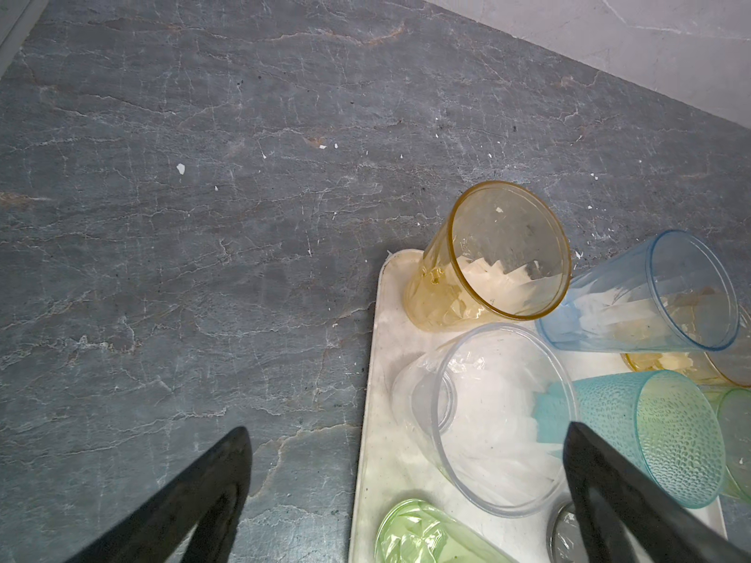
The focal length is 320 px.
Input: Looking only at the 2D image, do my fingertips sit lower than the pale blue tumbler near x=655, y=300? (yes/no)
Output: yes
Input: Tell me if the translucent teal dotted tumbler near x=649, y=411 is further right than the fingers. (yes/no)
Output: yes
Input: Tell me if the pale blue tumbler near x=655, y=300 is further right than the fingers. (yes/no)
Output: yes
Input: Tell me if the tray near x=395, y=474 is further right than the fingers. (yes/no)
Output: no
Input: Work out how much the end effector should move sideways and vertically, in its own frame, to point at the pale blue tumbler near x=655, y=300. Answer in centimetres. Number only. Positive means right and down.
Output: (16.6, 2.5)
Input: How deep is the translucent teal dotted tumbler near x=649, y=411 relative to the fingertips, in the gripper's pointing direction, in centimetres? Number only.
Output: 8.6
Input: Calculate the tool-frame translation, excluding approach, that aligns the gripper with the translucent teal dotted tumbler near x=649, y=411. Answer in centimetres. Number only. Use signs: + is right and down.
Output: (16.1, 8.7)
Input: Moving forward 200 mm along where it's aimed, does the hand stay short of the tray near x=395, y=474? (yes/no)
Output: no
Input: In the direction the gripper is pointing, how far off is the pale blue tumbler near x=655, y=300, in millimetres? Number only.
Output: 118
